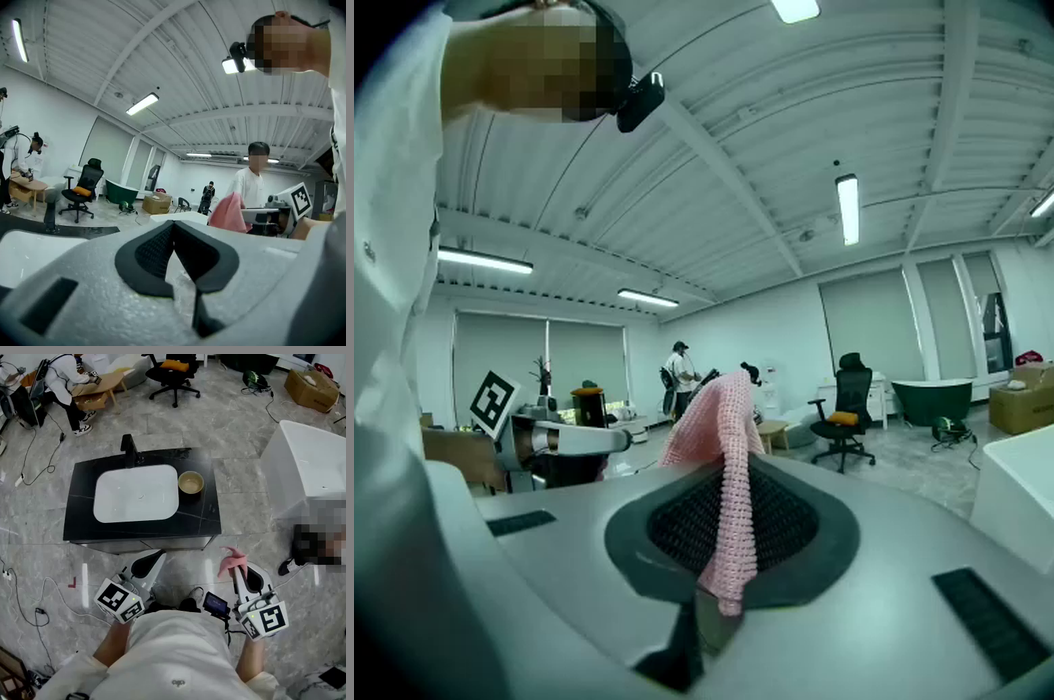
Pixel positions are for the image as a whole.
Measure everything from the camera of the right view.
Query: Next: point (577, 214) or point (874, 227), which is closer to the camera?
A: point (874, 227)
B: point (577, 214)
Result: B: point (577, 214)
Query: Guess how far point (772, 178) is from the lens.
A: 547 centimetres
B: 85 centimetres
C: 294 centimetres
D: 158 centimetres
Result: D: 158 centimetres
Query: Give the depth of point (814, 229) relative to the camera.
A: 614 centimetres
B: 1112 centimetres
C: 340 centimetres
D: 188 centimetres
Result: D: 188 centimetres
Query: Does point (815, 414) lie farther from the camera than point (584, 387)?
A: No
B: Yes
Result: A: No
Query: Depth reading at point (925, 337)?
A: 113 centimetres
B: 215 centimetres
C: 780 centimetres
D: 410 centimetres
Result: B: 215 centimetres
